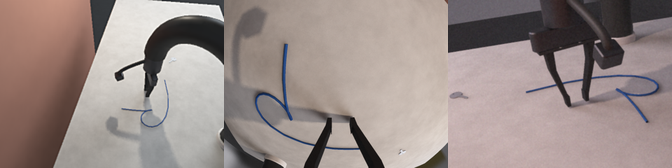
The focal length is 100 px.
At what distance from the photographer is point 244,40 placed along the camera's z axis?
0.102 meters

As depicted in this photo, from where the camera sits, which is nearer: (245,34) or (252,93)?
(245,34)

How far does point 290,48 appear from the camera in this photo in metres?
0.112

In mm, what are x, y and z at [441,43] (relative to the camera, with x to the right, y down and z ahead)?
(187, -71, 98)

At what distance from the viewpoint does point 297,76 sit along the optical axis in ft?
0.416

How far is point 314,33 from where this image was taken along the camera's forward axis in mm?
105

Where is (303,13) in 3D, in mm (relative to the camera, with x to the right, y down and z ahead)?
(-39, -82, 95)

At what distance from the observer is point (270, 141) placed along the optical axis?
20.0 centimetres

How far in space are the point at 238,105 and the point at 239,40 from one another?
14.7 centimetres

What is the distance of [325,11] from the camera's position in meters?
0.095

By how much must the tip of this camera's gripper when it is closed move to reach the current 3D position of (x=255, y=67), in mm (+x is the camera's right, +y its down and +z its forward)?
(-131, -84, -33)

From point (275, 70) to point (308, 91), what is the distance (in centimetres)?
5.6

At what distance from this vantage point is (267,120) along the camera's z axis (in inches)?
6.49

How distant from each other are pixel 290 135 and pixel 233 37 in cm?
21.9

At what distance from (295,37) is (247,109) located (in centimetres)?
19.0

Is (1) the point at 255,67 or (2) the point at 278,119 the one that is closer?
(1) the point at 255,67

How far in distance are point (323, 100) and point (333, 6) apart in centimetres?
12.3

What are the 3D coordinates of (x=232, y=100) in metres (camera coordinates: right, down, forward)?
(-0.250, 0.040, 0.151)

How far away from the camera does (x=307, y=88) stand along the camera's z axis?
134 millimetres

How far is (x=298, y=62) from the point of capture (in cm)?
11.9

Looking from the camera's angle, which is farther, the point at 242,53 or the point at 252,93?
the point at 252,93

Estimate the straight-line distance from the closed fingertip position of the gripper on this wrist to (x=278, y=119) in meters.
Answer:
0.117

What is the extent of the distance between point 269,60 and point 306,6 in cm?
8.5
